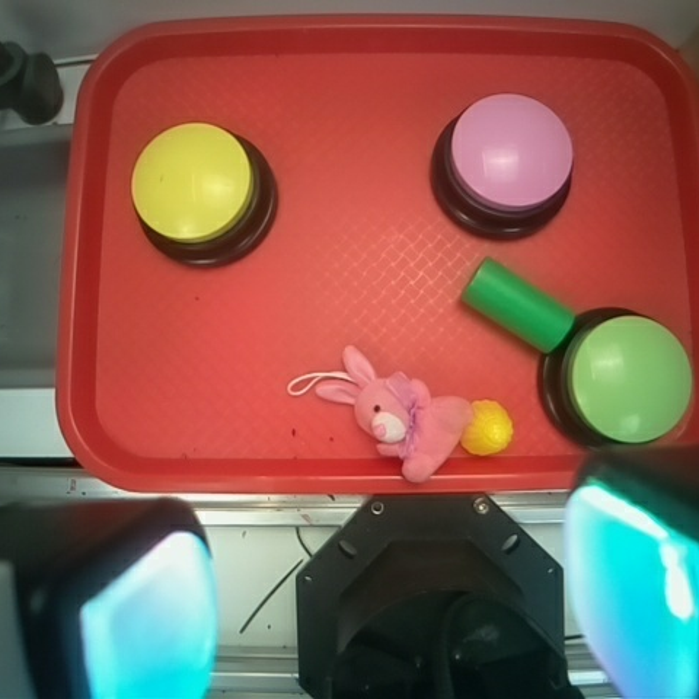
How far should the jaws open to grab the dark green cylinder at [517, 305]? Answer: 1.1 inches
I'd like the distance from the camera to the pink button at [510, 153]. Answer: 10.7 inches
Report the depth value at the pink plush bunny at [398, 412]. Answer: 10.6 inches
Say how far the pale green button at [629, 376] is from the pink plush bunny at [398, 412]. Answer: 5.0 inches
